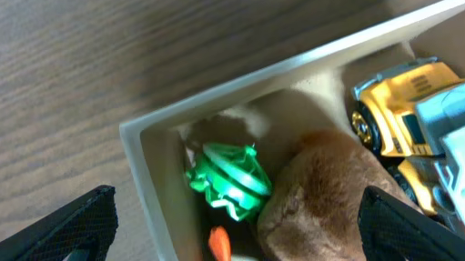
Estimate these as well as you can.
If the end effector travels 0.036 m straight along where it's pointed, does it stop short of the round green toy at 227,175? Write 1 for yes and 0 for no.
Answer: 1
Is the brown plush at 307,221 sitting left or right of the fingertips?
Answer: Looks like right.
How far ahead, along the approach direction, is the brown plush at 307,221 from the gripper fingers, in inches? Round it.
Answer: About 1 in.
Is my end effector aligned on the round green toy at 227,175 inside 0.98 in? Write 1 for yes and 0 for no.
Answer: 0
